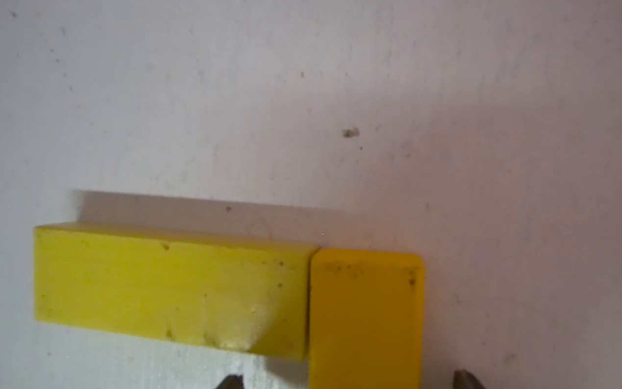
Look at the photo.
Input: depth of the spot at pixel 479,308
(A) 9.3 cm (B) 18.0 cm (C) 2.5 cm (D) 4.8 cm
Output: (A) 9.3 cm
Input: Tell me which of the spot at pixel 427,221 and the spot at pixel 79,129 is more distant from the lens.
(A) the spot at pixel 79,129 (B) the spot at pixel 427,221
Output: (A) the spot at pixel 79,129
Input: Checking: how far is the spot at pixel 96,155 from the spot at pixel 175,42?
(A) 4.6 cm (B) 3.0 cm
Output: (A) 4.6 cm
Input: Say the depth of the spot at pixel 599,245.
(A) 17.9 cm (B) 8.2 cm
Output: (B) 8.2 cm
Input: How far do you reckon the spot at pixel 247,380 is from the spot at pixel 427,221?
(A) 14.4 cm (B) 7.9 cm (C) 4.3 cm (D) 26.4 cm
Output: (B) 7.9 cm
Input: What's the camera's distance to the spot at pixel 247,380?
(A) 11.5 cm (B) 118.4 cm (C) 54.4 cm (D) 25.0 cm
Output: (A) 11.5 cm
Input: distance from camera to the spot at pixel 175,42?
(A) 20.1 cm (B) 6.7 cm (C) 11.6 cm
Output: (C) 11.6 cm
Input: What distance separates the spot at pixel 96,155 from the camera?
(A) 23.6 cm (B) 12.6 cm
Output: (B) 12.6 cm
